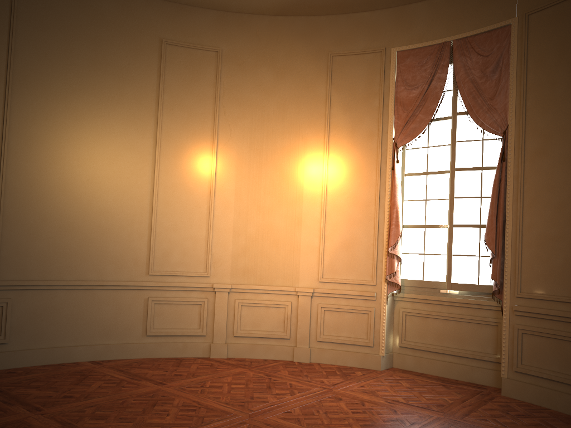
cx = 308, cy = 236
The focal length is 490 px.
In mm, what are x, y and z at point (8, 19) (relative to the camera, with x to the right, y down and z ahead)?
(-3024, -2197, 4989)

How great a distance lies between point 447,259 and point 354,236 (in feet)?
3.62

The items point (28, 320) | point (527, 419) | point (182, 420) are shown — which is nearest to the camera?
point (182, 420)

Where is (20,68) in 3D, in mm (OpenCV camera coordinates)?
(-2955, -1730, 5074)

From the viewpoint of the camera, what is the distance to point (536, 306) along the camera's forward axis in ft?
15.2

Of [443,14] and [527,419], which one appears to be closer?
[527,419]

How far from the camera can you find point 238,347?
5.99 m

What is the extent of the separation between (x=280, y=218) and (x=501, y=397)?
312 cm

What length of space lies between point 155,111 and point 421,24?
3.26 m

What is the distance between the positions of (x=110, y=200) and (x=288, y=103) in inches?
95.0

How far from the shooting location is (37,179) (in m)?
5.19

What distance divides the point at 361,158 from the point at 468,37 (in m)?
1.74

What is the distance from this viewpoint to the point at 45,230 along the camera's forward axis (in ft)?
17.2

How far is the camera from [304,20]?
6164mm

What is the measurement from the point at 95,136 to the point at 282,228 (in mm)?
2375

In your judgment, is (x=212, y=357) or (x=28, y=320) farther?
(x=212, y=357)

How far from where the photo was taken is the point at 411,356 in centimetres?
572

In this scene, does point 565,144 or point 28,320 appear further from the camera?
point 28,320

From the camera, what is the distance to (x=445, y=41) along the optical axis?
18.0 feet

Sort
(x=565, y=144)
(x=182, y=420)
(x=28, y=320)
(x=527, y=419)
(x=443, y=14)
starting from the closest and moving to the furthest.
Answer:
(x=182, y=420)
(x=527, y=419)
(x=565, y=144)
(x=28, y=320)
(x=443, y=14)

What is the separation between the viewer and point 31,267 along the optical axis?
516 centimetres

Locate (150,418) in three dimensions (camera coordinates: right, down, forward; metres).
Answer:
(-1.18, 1.37, 3.71)

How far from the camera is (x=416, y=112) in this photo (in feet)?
18.4
